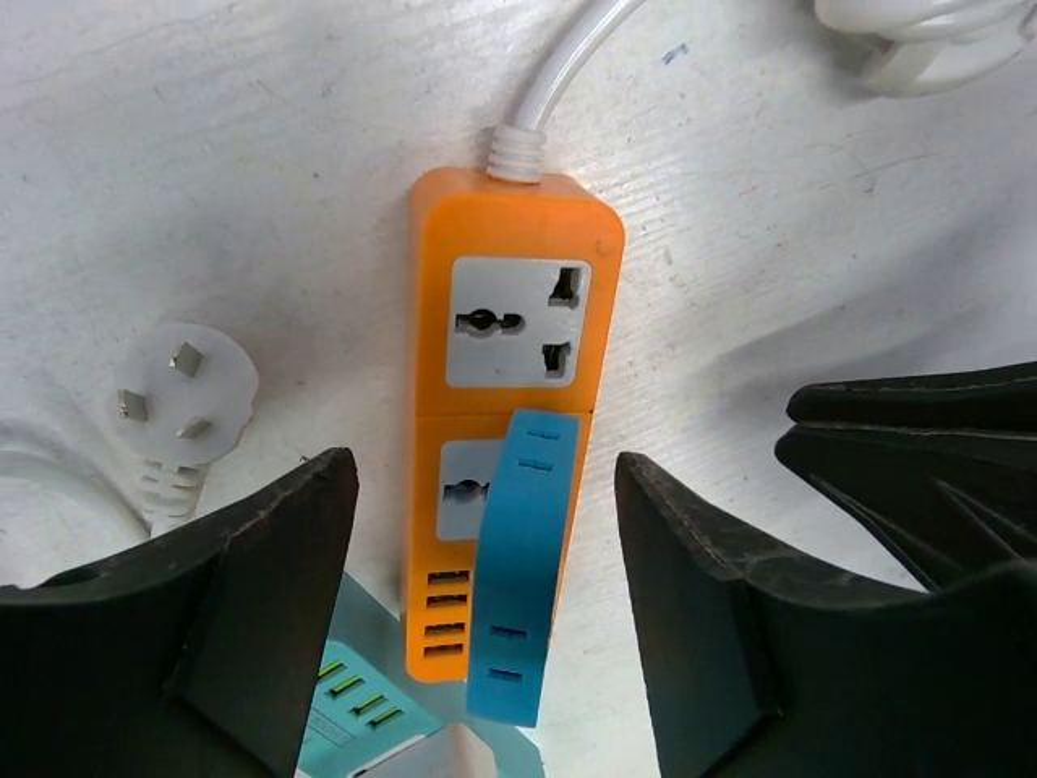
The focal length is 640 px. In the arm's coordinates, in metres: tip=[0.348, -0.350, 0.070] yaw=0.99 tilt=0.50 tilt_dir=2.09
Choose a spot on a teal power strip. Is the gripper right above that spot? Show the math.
Teal power strip: at (365, 720)
Spot straight below the gripper: (483, 466)
Gap right in the picture ≈ -0.037 m
Gap up in the picture ≈ -0.111 m
Picture right, in the arm's axes = (cos(yaw), sin(yaw)) = (cos(0.99), sin(0.99)) = (0.549, 0.836)
Picture up, in the arm's axes = (-sin(yaw), cos(yaw)) = (-0.836, 0.549)
Move = gap right × picture right + gap up × picture up = -0.037 × (0.549, 0.836) + (-0.111) × (-0.836, 0.549) = (0.072, -0.092) m
New position = tip + move = (0.348, -0.350) + (0.072, -0.092) = (0.420, -0.442) m
Distance to move = √(0.072² + (-0.092)²) = 0.117 m
Lined up (within 0.02 m)? 0.117 ≥ 0.02, so no
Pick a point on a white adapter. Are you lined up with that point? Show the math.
White adapter: at (185, 380)
Spot straight below the gripper: (483, 466)
Gap right in the picture ≈ -0.067 m
Gap up in the picture ≈ 0.017 m
Picture right, in the arm's axes = (cos(yaw), sin(yaw)) = (cos(0.99), sin(0.99)) = (0.549, 0.836)
Picture up, in the arm's axes = (-sin(yaw), cos(yaw)) = (-0.836, 0.549)
Move = gap right × picture right + gap up × picture up = -0.067 × (0.549, 0.836) + 0.017 × (-0.836, 0.549) = (-0.051, -0.047) m
New position = tip + move = (0.348, -0.350) + (-0.051, -0.047) = (0.297, -0.397) m
Distance to move = √((-0.051)² + (-0.047)²) = 0.069 m
Lined up (within 0.02 m)? 0.069 ≥ 0.02, so no
